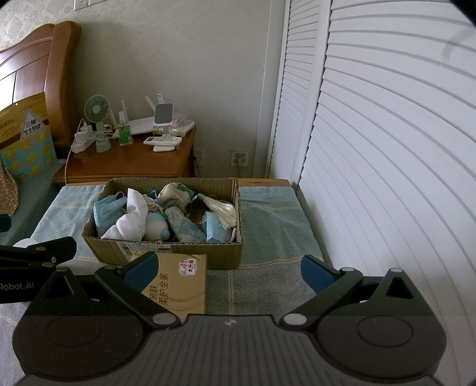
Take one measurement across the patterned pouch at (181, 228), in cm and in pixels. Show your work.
Real size ≈ 3.3 cm
Edges: (175, 236), (190, 220)
Size in pixels = sqrt((190 - 175)^2 + (236 - 220)^2) = 22 px
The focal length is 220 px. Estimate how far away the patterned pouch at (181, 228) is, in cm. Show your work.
Depth = focal length * real size / size in pixels = 220 * 3.3 / 22 = 33.0 cm
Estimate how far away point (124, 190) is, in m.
0.37
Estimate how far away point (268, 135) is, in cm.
94.7
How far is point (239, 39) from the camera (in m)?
0.69
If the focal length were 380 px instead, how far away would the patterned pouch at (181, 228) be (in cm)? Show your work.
Depth = focal length * real size / size in pixels = 380 * 3.3 / 22 = 57.0 cm
